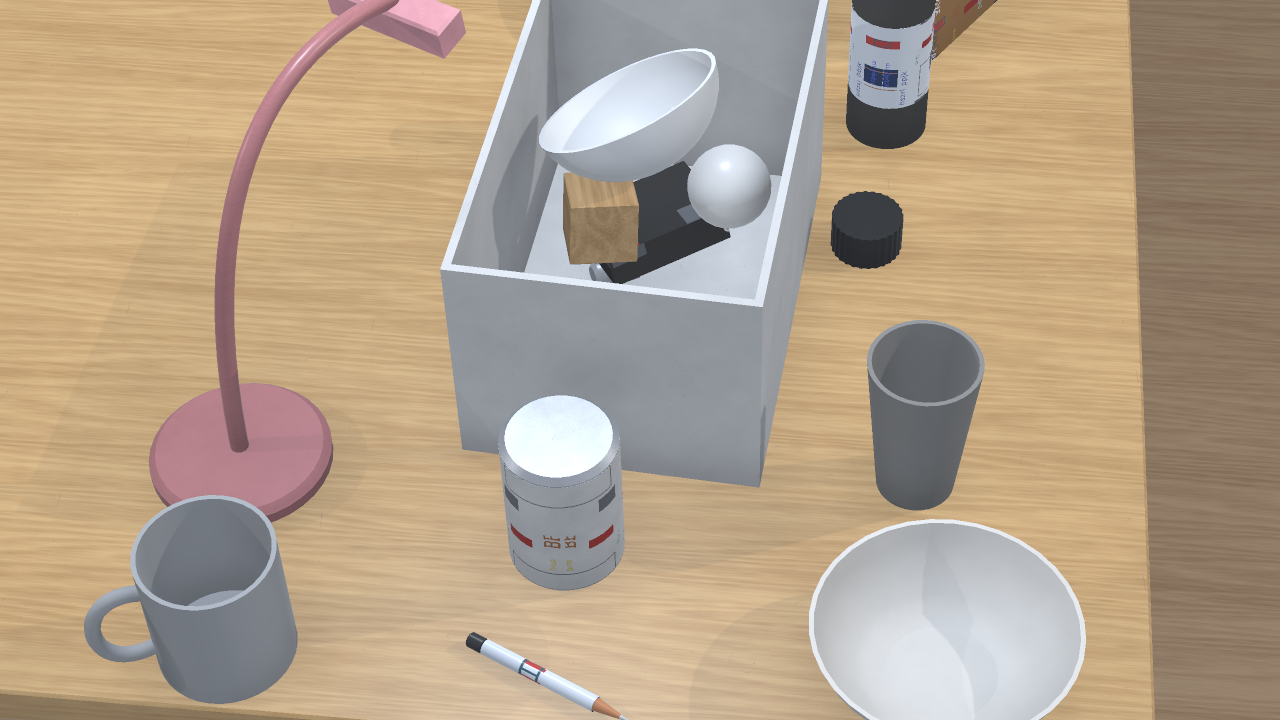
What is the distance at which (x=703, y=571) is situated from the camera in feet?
4.966

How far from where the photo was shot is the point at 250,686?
4.754 feet

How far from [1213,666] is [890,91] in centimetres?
102.6

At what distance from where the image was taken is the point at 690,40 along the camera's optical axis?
167.8 centimetres

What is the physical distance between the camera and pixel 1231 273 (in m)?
2.905

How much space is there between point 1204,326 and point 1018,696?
150.3 cm

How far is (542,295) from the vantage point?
146.3 centimetres

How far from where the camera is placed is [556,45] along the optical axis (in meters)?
1.704

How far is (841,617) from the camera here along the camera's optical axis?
145.4cm

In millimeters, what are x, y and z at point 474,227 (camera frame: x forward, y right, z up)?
(1519, -105, 84)

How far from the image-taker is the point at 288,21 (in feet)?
6.224

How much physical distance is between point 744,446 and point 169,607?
38.1 cm

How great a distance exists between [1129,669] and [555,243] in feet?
1.708

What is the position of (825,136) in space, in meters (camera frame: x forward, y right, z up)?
(1.789, 0.139, 0.168)

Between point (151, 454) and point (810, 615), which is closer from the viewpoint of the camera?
point (810, 615)

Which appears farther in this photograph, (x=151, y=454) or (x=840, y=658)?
(x=151, y=454)

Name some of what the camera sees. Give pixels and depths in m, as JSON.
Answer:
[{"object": "can", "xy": [562, 491], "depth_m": 1.429}, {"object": "ball", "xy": [729, 186], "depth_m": 1.586}]

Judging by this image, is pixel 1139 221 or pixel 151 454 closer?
pixel 151 454
